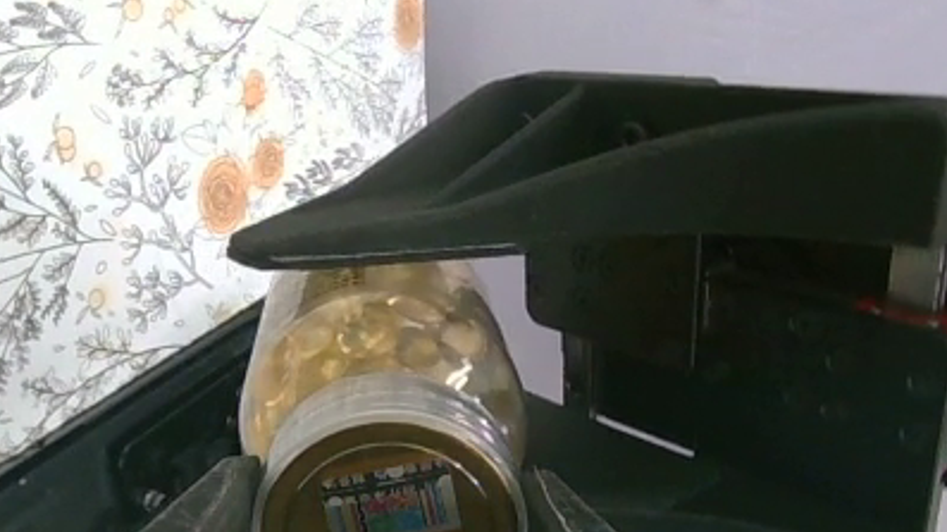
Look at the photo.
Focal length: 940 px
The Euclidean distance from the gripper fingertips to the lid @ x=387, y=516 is 0.019 meters.
